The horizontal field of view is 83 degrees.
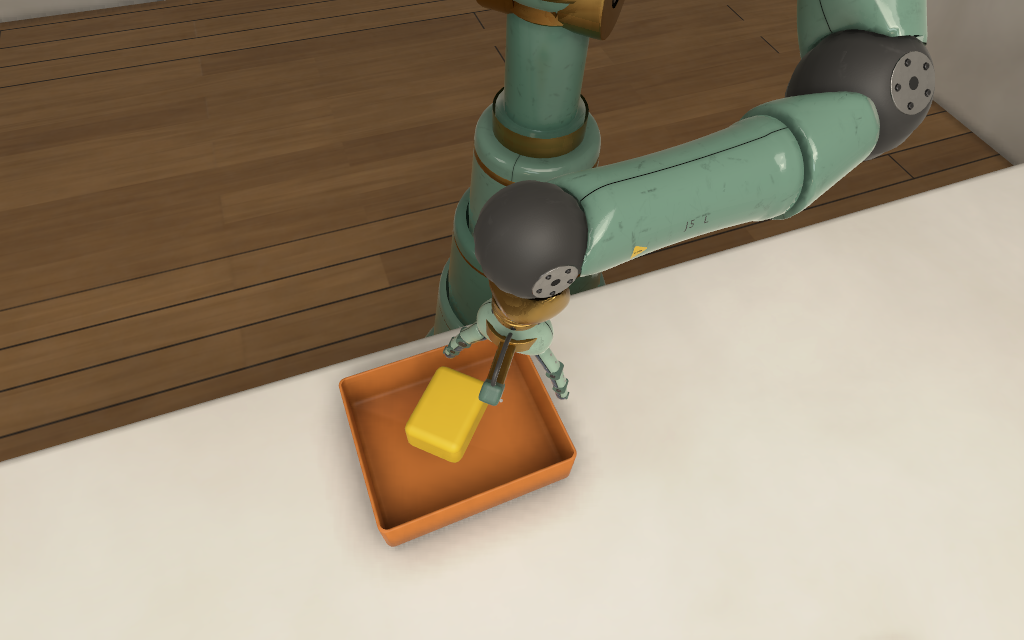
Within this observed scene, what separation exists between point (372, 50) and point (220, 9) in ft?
2.294

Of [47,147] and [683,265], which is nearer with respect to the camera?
[683,265]

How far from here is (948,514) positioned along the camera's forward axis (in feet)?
1.890

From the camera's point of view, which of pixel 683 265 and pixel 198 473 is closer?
pixel 198 473

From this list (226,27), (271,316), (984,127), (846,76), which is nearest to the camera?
(846,76)

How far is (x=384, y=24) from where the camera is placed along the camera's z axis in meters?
2.356

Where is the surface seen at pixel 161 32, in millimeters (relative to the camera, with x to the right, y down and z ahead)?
(-1375, -1128, 2256)

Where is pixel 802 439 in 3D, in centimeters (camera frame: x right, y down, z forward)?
(31.0, 12.8, 61.4)

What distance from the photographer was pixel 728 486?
0.582m

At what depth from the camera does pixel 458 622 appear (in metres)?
0.504

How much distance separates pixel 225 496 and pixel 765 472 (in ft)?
1.769

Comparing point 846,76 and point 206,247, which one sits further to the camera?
point 206,247

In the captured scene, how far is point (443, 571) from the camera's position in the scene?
52.6 cm

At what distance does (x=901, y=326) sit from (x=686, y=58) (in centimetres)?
194.2

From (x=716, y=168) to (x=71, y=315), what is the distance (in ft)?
5.745

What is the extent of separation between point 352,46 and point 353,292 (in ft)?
3.967

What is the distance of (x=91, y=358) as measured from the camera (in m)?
1.454

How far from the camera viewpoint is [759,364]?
664 mm

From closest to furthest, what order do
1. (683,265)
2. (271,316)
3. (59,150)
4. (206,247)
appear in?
(683,265) → (271,316) → (206,247) → (59,150)

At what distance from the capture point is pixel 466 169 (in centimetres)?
189.9

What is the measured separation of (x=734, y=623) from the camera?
513mm

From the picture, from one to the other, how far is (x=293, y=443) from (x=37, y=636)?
0.814 ft

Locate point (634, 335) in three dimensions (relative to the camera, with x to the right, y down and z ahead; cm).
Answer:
(14.5, 1.8, 67.9)
